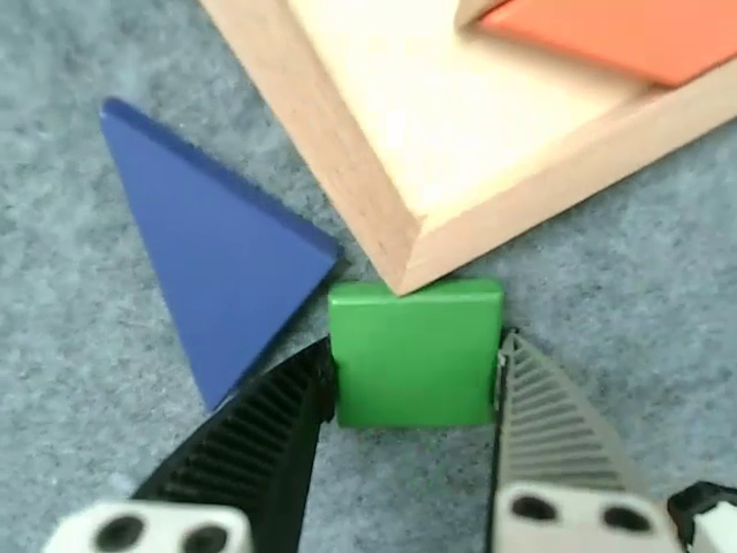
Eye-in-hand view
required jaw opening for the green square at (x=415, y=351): 3 cm
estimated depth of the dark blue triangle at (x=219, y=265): 9 cm
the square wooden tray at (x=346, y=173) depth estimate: 9 cm
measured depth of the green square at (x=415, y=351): 11 cm
